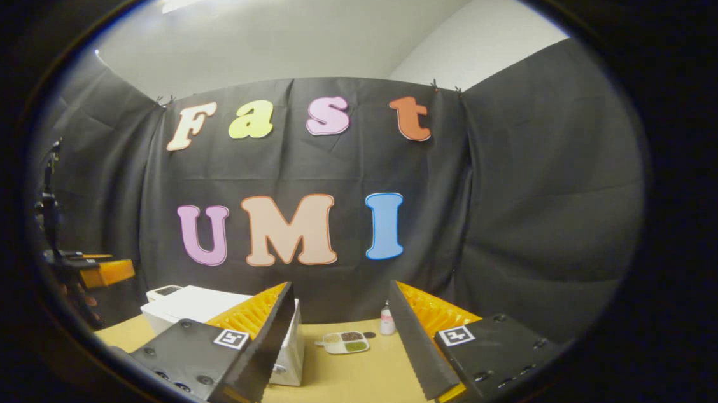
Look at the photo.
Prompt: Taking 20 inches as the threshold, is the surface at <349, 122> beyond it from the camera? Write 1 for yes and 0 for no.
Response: 1

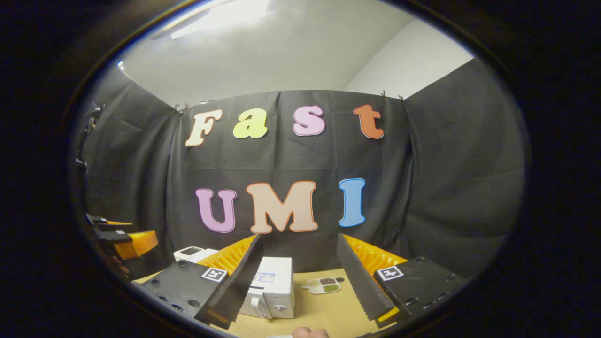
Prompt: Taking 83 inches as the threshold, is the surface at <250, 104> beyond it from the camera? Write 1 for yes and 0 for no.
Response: 0

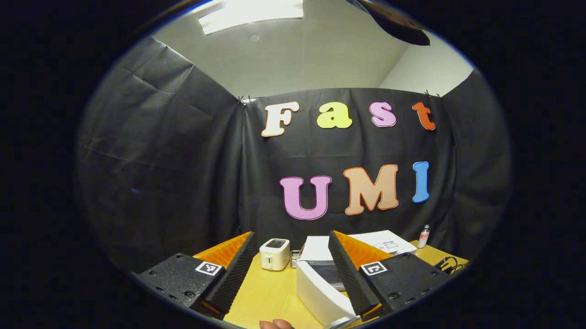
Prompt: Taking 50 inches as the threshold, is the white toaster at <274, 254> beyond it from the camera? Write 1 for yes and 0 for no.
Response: 0

